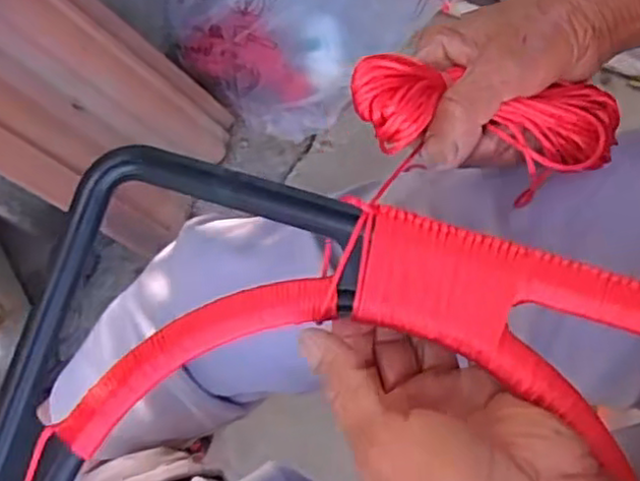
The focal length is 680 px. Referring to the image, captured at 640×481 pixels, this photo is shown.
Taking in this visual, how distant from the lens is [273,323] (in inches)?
12.27

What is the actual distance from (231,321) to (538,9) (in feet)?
0.673

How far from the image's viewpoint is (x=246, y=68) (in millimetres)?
851

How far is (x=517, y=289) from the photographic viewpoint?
0.290 meters

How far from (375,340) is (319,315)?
0.102 ft

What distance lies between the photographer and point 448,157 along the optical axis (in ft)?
1.024

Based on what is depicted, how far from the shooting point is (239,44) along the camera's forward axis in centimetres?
85.4

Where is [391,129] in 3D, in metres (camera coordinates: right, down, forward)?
(0.033, -0.051, 0.306)

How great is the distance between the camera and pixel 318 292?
0.308m

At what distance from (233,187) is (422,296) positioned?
0.324 feet

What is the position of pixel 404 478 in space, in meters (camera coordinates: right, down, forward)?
(0.031, 0.081, 0.249)

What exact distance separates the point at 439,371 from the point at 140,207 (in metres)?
0.569

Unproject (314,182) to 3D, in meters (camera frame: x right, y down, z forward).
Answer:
(-0.003, -0.074, 0.849)

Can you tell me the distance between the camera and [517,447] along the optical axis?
25.4 cm

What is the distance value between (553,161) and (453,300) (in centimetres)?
8.7

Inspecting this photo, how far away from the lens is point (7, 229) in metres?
0.898

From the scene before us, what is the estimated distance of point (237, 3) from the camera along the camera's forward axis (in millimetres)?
871
